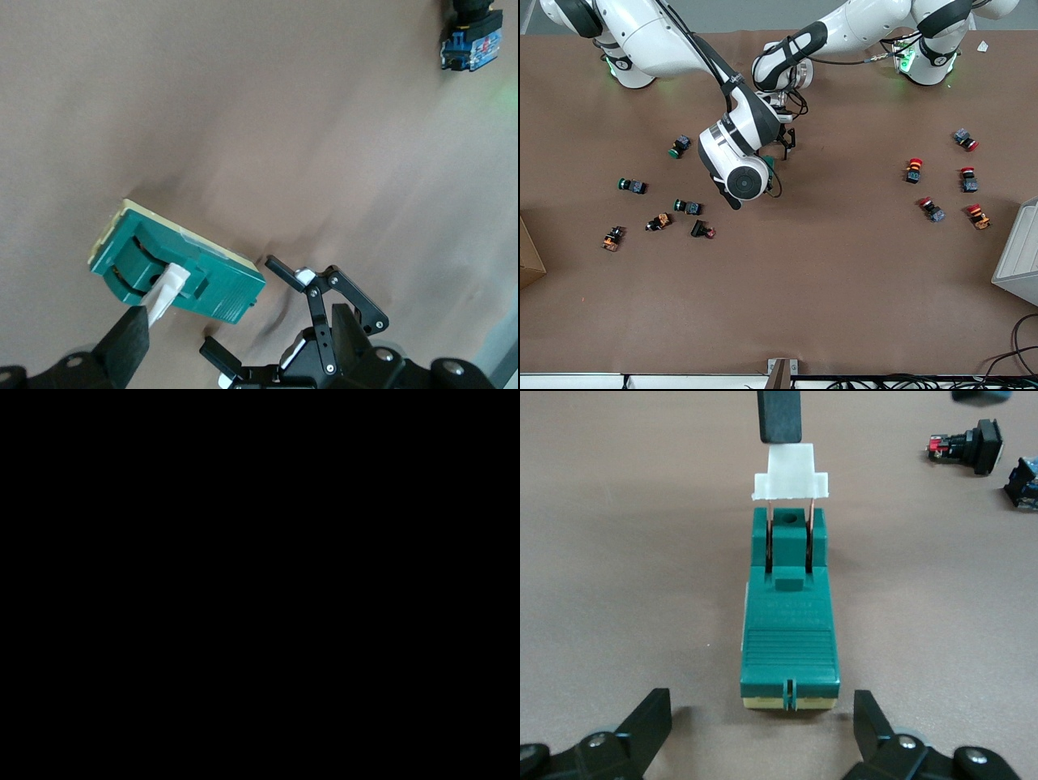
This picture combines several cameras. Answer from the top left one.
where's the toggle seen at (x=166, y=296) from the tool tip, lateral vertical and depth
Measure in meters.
0.039 m to the left, 0.007 m up, 0.002 m forward
